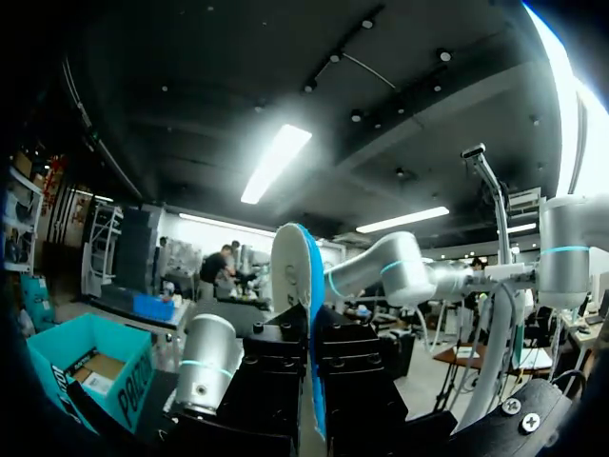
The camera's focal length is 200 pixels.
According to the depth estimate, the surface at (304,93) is 6.5 ft from the camera.
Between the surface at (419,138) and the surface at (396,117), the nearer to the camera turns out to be the surface at (396,117).
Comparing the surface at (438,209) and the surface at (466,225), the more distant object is the surface at (466,225).
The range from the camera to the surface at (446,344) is 8.9 ft.
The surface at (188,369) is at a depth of 0.7 ft.
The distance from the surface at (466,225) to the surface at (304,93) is 16.3 ft.
